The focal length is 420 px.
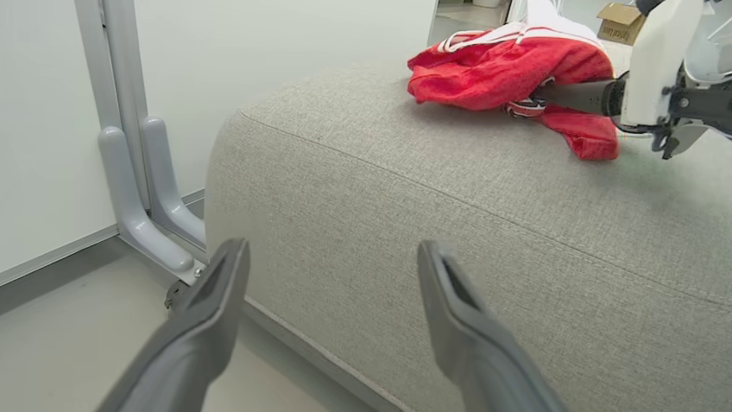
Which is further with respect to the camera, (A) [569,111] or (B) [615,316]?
(A) [569,111]

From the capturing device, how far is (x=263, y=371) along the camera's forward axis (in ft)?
1.883

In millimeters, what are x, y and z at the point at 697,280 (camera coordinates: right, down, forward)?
(226, 51, 299)

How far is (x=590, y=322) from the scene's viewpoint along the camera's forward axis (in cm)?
30.9

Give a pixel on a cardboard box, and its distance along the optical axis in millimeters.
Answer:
(618, 19), 3160 millimeters

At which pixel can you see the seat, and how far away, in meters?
(501,218), 0.347 meters

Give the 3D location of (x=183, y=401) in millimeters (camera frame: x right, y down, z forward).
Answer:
(-31, 33, 65)

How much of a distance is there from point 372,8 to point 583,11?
125.78 inches

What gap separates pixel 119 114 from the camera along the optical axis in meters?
0.644

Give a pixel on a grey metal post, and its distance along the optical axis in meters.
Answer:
(138, 149), 0.680 meters

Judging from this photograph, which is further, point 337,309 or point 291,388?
point 291,388

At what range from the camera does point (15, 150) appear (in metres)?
0.526

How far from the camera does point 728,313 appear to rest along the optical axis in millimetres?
287

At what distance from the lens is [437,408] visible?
15.53 inches

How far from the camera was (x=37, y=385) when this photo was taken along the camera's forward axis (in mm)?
487

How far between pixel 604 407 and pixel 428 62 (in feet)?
1.186

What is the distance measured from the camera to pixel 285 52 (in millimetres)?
898

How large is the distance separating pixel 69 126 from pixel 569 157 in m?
0.634

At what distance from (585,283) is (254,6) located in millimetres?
728

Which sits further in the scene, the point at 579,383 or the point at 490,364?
the point at 579,383
